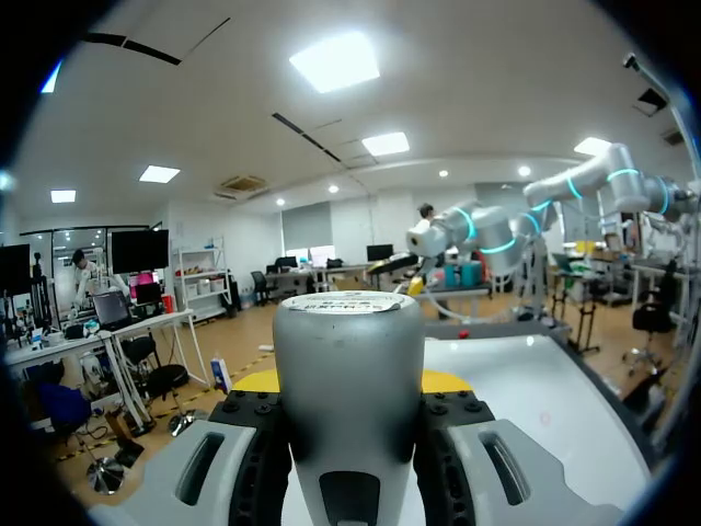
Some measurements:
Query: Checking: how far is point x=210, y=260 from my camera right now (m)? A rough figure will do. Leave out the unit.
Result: 4.3
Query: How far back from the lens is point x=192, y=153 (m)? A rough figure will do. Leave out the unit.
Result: 2.2
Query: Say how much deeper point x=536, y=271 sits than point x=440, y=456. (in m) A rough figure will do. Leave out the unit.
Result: 1.7
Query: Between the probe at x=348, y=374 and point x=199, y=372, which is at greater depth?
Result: point x=199, y=372
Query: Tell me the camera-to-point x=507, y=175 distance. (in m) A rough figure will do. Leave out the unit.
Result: 3.9
